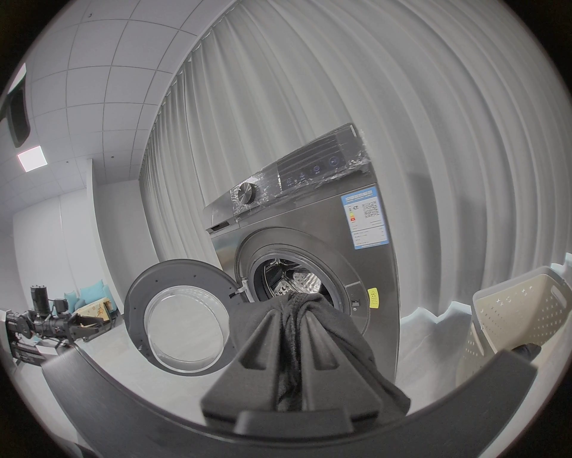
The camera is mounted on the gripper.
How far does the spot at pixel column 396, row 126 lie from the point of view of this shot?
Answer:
49.4 centimetres
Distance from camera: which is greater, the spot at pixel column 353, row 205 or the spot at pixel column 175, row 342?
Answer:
the spot at pixel column 175, row 342
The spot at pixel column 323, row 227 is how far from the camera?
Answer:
32.1 centimetres
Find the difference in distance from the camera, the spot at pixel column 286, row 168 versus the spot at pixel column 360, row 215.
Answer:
5.8 centimetres
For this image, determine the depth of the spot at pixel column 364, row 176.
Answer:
25.3 centimetres
